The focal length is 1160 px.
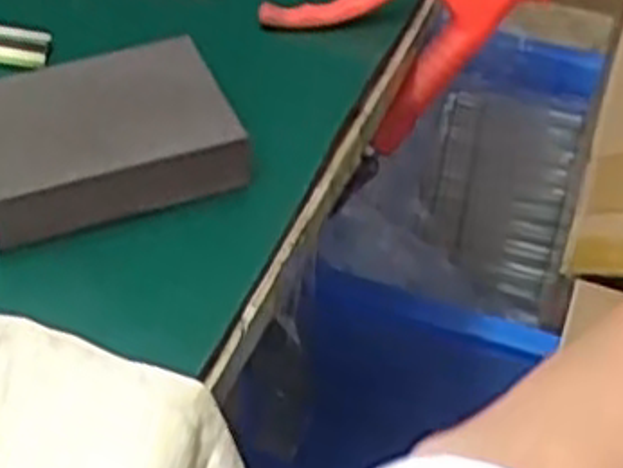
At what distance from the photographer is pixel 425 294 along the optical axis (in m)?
0.70

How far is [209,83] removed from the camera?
42.3 centimetres

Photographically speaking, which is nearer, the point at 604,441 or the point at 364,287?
the point at 604,441

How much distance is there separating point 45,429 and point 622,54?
0.53m

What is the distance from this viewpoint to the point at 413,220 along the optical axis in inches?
30.26

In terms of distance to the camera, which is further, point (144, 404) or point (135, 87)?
point (135, 87)

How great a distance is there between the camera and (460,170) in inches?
31.94

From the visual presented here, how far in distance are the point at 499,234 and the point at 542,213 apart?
0.118ft

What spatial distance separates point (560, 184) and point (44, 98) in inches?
19.16

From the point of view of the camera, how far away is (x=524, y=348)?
68.7cm

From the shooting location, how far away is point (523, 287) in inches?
30.92

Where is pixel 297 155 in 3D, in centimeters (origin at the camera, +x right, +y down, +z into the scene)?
(-0.5, -2.9, 42.8)

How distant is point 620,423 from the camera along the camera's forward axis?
0.30m

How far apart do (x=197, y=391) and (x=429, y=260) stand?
37.2cm

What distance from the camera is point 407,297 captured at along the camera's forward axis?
2.278 ft

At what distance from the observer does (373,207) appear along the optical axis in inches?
30.39

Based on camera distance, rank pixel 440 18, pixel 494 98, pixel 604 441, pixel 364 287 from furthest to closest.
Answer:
pixel 494 98 → pixel 364 287 → pixel 440 18 → pixel 604 441

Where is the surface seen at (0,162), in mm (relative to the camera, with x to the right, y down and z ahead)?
(-106, -24, 390)

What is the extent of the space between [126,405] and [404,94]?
0.21m

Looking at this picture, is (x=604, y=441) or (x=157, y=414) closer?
(x=604, y=441)

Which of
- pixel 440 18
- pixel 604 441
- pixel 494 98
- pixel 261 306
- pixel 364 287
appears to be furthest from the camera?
pixel 494 98

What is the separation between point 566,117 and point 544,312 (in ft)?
0.48

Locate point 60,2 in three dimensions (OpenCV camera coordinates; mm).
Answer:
(-110, -102, 506)
